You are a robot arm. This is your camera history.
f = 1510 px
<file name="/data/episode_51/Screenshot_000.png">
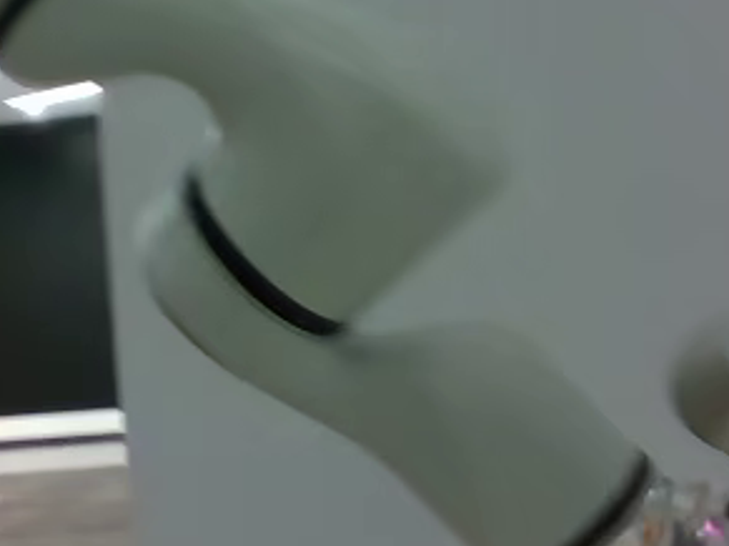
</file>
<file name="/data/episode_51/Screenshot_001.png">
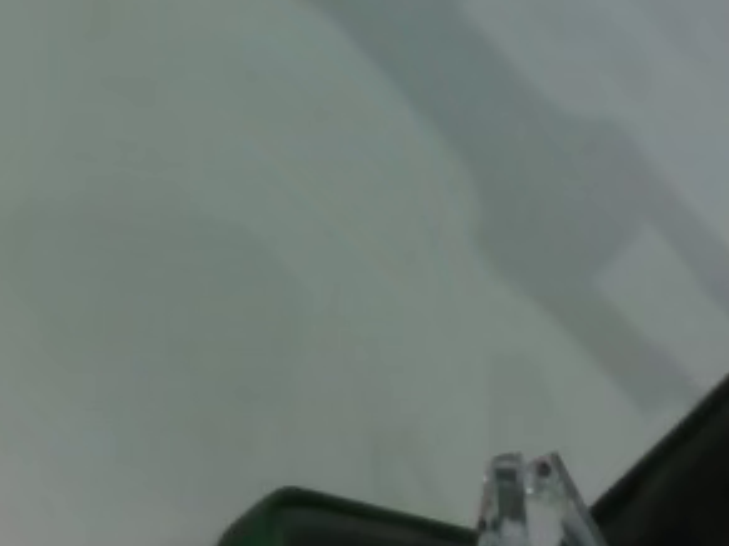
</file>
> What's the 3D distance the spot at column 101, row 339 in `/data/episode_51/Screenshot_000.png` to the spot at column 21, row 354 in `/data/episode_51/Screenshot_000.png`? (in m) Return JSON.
{"answer_m": 0.2}
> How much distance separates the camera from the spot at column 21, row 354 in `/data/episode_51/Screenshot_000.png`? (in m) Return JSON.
{"answer_m": 3.8}
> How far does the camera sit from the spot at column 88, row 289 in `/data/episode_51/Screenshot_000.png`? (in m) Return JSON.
{"answer_m": 3.7}
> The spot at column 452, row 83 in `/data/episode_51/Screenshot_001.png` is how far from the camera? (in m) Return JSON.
{"answer_m": 0.4}
